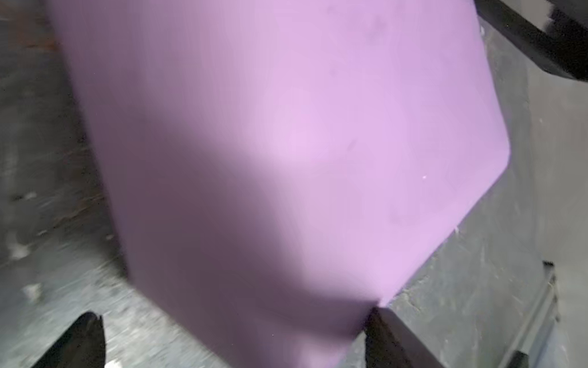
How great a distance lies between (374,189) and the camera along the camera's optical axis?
99 mm

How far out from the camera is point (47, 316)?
0.369ft

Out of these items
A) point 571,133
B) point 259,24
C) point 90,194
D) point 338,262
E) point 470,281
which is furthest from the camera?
point 571,133

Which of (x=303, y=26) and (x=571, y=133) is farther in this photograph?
(x=571, y=133)

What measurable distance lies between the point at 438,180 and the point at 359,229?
0.130 feet

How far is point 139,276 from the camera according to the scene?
0.12m

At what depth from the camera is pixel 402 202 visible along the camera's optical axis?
108 mm

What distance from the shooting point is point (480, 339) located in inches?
16.30

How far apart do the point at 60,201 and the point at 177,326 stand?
0.06 metres

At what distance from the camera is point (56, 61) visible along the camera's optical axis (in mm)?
107

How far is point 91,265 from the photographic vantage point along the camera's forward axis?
121 mm

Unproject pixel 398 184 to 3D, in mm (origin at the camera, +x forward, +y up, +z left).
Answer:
(106, 1, -26)

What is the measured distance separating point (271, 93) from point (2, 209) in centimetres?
8.5

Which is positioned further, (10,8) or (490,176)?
(490,176)

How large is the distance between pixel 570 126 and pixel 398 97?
0.63 meters

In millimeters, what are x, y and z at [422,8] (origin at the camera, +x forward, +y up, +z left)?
(112, 48, -36)

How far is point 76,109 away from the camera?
0.11m

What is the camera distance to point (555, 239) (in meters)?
0.67

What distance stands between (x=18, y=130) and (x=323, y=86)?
8.9cm

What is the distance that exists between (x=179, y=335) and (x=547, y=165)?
0.65 meters

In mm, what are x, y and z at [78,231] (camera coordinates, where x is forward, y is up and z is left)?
(117, -14, 69)

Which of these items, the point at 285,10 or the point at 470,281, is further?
the point at 470,281

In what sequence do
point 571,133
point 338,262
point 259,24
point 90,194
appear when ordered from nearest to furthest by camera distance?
point 259,24 → point 338,262 → point 90,194 → point 571,133
